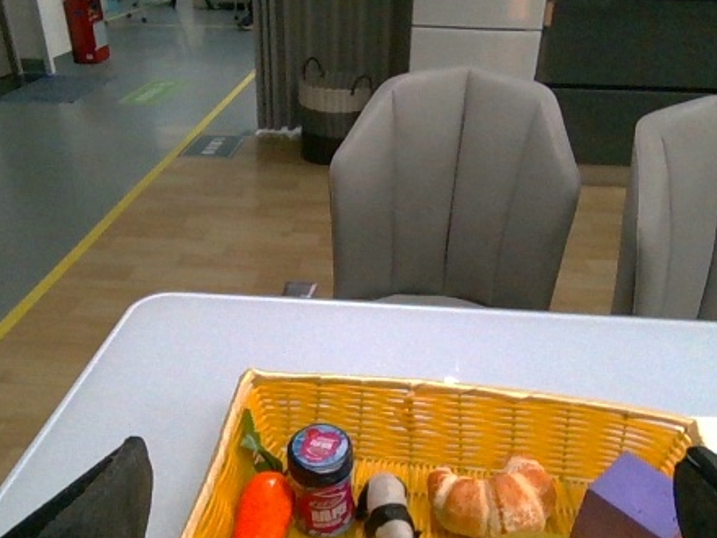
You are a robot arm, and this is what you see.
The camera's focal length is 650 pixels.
[request] Which way should the croissant slide to reach the nearer side edge of the photo, right or left?
a. right b. left
[reply] a
[request] Going by the picture, should the croissant be shifted left or right to make it more off-centre?
a. left b. right
[reply] b
